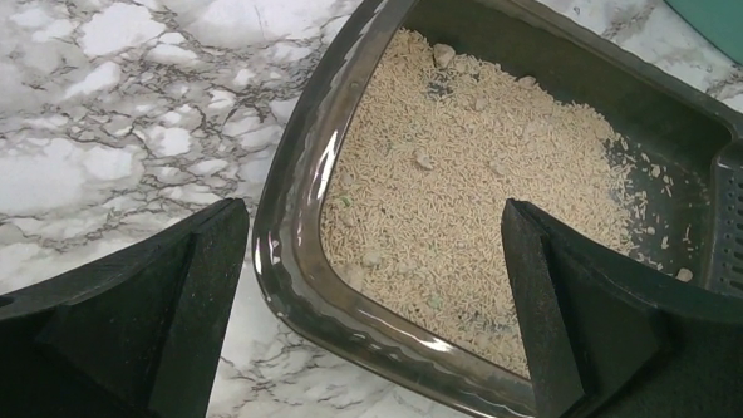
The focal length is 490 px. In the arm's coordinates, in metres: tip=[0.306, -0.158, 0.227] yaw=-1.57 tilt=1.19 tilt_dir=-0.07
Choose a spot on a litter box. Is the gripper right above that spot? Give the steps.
Litter box: at (727, 165)
Spot straight below the gripper: (333, 262)
Offset right in the picture ≈ 0.271 m
Offset up in the picture ≈ 0.068 m
Picture right, in the arm's axes = (cos(yaw), sin(yaw)) = (cos(-1.57), sin(-1.57)) = (0.001, -1.000)
Picture up, in the arm's axes = (-sin(yaw), cos(yaw)) = (1.000, 0.001)
Move = offset right × picture right + offset up × picture up = 0.271 × (0.001, -1.000) + 0.068 × (1.000, 0.001) = (0.068, -0.271) m
New position = tip + move = (0.306, -0.158) + (0.068, -0.271) = (0.374, -0.429) m
Length of the move = √(0.068² + (-0.271)²) = 0.279 m
Lined up (within 0.02 m)? 0.279 ≥ 0.02, so no
